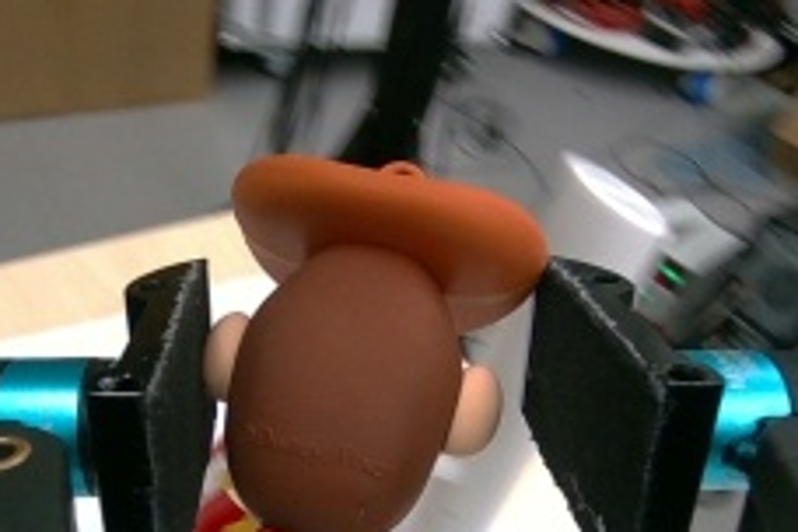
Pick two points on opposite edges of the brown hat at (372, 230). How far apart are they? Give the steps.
Actual size ≈ 4.4 cm
Edge pixels: (236, 194), (541, 276)
Apparent size = sqrt((541 - 236)^2 + (276 - 194)^2) = 316 px
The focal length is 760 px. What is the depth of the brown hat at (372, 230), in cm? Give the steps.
Distance from the camera = focal length * actual size / apparent size = 760 * 4.4 / 316 = 10.6 cm
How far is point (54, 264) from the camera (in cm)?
49.3
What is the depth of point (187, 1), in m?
1.764
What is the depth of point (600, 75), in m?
2.409
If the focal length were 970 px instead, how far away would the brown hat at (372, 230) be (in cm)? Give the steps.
Distance from the camera = focal length * actual size / apparent size = 970 * 4.4 / 316 = 13.5 cm
